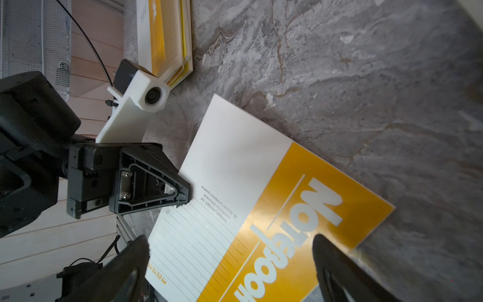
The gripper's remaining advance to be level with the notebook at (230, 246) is 0.034 m.
